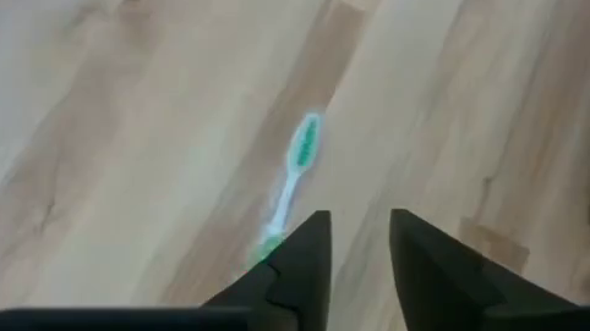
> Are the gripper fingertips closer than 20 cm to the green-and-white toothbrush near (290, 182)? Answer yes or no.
Yes.
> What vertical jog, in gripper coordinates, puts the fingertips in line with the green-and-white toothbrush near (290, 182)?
2.9 cm down.
